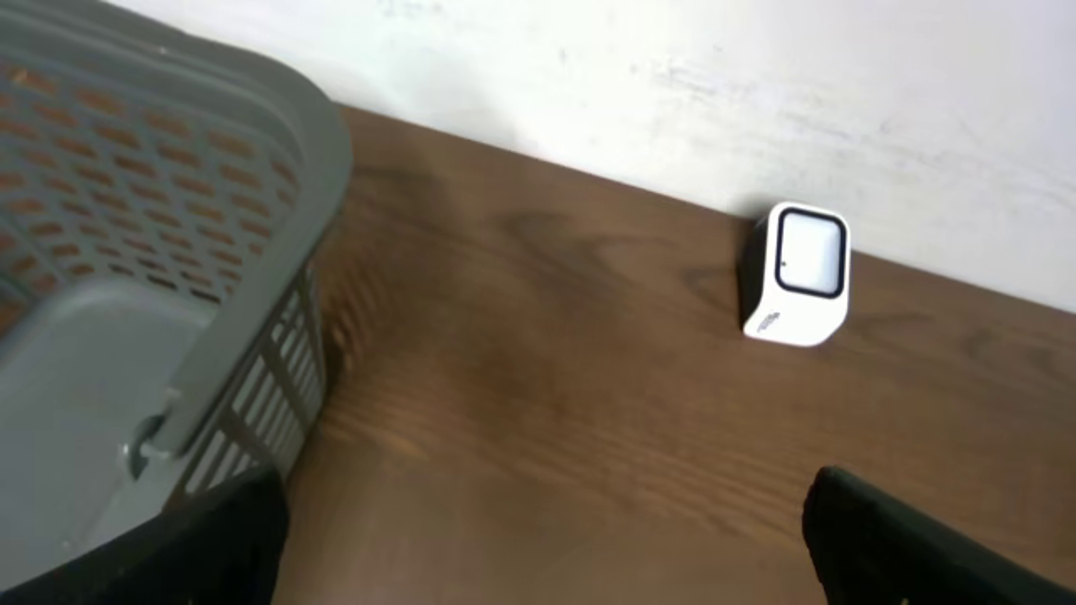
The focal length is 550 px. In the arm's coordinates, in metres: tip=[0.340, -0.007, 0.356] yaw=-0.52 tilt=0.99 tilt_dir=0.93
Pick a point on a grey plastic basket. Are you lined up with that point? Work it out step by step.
Grey plastic basket: at (177, 148)
Where the gripper would land, going straight down: (443, 588)
Offset right in the image ≈ -0.186 m
Offset up in the image ≈ 0.216 m
Image right, in the arm's axes = (cos(yaw), sin(yaw)) = (cos(-0.52), sin(-0.52)) = (0.868, -0.497)
Image up, in the arm's axes = (-sin(yaw), cos(yaw)) = (0.497, 0.868)
Move = offset right * image right + offset up * image up = -0.186 * (0.868, -0.497) + 0.216 * (0.497, 0.868) = (-0.054, 0.280) m
New position = tip + move = (0.340, -0.007) + (-0.054, 0.280) = (0.286, 0.273) m
Length of the move = sqrt((-0.054)^2 + 0.280^2) = 0.285 m
Lined up (within 0.02 m)? 0.285 >= 0.02, so no
